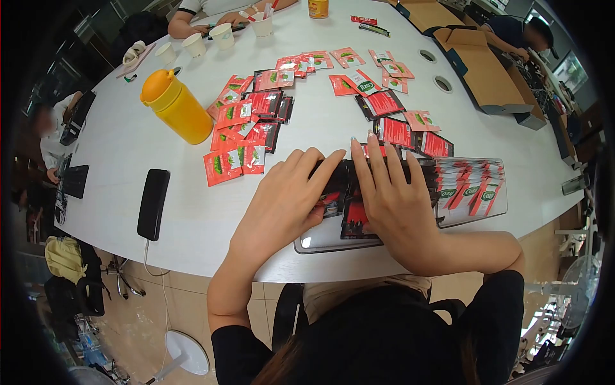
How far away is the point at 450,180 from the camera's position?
0.254 m

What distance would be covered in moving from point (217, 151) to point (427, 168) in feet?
1.149

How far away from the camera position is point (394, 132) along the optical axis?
341 mm

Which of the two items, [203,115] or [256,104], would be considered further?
[256,104]

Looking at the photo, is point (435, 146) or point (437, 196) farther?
point (435, 146)

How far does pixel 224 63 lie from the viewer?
0.412m

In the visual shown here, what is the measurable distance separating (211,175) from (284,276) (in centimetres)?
22.0

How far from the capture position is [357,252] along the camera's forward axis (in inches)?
11.98

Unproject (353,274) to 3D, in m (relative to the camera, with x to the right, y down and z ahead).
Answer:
(0.073, 0.145, 0.314)

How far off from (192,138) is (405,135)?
15.83 inches

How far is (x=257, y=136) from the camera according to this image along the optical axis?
1.115 ft

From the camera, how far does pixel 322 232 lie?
1.016 feet

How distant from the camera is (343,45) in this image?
0.408m

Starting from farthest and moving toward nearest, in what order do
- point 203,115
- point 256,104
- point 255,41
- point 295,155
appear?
point 255,41 > point 256,104 > point 203,115 > point 295,155

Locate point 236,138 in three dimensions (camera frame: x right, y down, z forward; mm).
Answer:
(-139, -98, 338)

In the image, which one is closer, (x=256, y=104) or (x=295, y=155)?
(x=295, y=155)

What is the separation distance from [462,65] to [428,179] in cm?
45.6

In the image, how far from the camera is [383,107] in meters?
0.353

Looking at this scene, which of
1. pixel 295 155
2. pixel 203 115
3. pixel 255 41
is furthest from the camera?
pixel 255 41

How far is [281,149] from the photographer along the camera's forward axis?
1.125 feet

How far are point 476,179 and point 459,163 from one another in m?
0.048

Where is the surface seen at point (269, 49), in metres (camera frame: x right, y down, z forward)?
(-0.113, -0.380, 0.419)

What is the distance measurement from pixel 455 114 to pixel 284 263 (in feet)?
1.643
